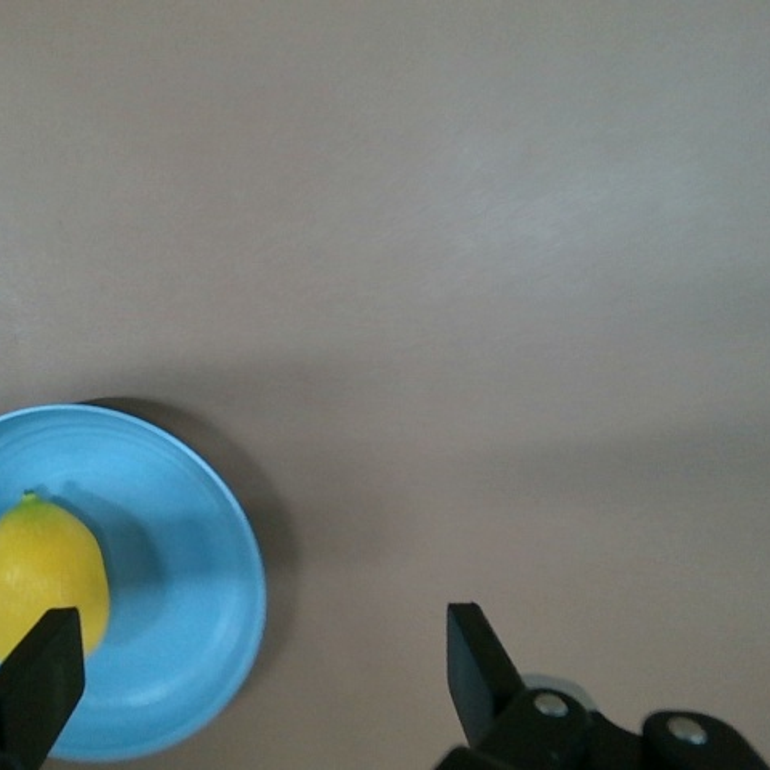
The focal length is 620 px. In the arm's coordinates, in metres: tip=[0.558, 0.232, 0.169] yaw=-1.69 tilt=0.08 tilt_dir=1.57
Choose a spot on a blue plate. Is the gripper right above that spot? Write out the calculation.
Blue plate: pixel (185, 562)
Spot straight below the gripper: (308, 461)
Gap right in the picture ≈ -0.066 m
Gap up in the picture ≈ -0.053 m
Picture right, in the arm's axes = (cos(yaw), sin(yaw)) = (cos(-1.69), sin(-1.69)) = (-0.119, -0.993)
Picture up, in the arm's axes = (-sin(yaw), cos(yaw)) = (0.993, -0.119)
Move = gap right · picture right + gap up · picture up = -0.066 · (-0.119, -0.993) + (-0.053) · (0.993, -0.119) = (-0.045, 0.072) m
Goal = tip + move = (0.558, 0.232) + (-0.045, 0.072) = (0.513, 0.304) m
Length of the move = √((-0.045)² + 0.072²) = 0.085 m
Lined up (within 0.02 m)? 0.085 ≥ 0.02, so no
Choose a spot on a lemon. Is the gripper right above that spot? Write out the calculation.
Lemon: pixel (37, 576)
Spot straight below the gripper: (308, 461)
Gap right in the picture ≈ -0.126 m
Gap up in the picture ≈ -0.043 m
Picture right, in the arm's axes = (cos(yaw), sin(yaw)) = (cos(-1.69), sin(-1.69)) = (-0.119, -0.993)
Picture up, in the arm's axes = (-sin(yaw), cos(yaw)) = (0.993, -0.119)
Move = gap right · picture right + gap up · picture up = -0.126 · (-0.119, -0.993) + (-0.043) · (0.993, -0.119) = (-0.028, 0.130) m
Goal = tip + move = (0.558, 0.232) + (-0.028, 0.130) = (0.530, 0.362) m
Length of the move = √((-0.028)² + 0.130²) = 0.133 m
Lined up (within 0.02 m)? 0.133 ≥ 0.02, so no
